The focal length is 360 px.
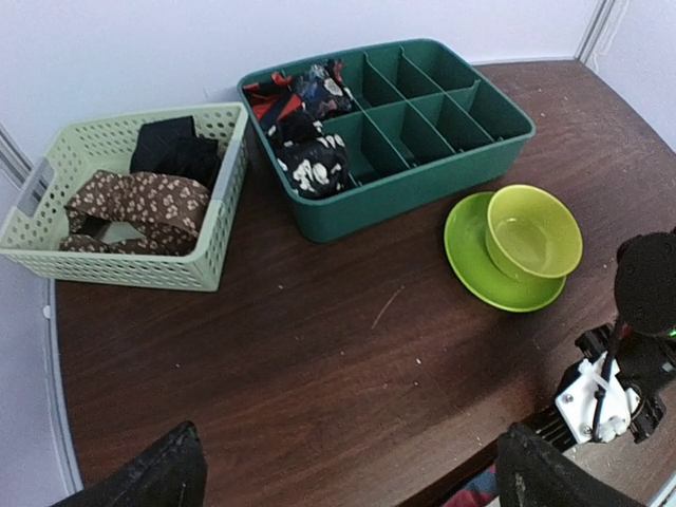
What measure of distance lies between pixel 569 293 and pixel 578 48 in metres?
0.729

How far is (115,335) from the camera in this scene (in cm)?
31.9

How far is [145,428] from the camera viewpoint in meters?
0.278

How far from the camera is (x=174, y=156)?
353 mm

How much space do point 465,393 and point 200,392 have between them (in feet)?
0.813

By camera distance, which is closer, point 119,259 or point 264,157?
point 119,259

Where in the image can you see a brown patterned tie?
[143, 201]

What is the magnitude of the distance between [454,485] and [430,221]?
0.910ft

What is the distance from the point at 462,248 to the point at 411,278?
6.6cm

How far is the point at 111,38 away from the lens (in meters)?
0.314

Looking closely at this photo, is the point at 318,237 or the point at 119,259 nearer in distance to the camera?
the point at 119,259

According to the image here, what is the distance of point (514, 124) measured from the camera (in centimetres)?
39.1

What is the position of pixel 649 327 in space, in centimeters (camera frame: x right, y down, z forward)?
(16.1, 3.4, 14.0)

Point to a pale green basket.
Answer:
[217,227]

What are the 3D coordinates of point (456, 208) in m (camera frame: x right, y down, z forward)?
(0.122, -0.062, 0.381)

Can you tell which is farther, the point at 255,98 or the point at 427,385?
the point at 255,98

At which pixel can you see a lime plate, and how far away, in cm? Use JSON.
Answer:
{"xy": [465, 248], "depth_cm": 36.9}

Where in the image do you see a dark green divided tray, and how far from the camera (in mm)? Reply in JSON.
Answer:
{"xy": [423, 174], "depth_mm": 328}

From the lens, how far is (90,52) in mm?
312

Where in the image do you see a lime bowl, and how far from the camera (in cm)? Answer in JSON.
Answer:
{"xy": [533, 227], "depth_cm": 37.3}

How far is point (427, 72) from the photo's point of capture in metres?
0.487

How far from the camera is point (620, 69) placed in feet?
1.978
